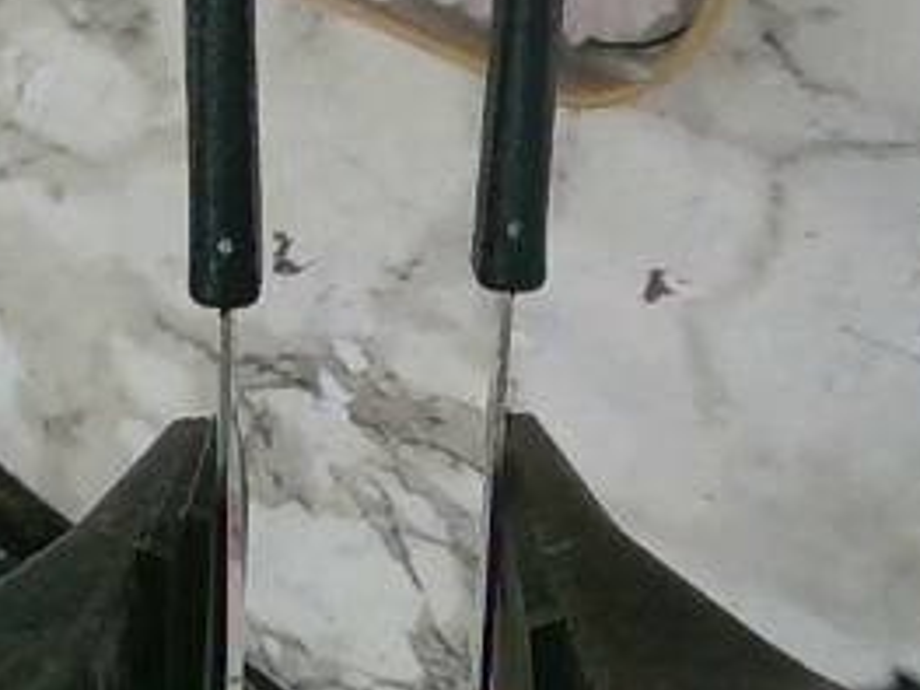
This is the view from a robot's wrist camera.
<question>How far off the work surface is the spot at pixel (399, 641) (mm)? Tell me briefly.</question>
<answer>Its height is 0 millimeters.</answer>
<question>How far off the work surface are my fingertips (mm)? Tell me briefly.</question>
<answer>The tips are 130 millimeters up.</answer>
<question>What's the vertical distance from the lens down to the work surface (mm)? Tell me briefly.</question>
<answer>It's 259 millimeters up.</answer>
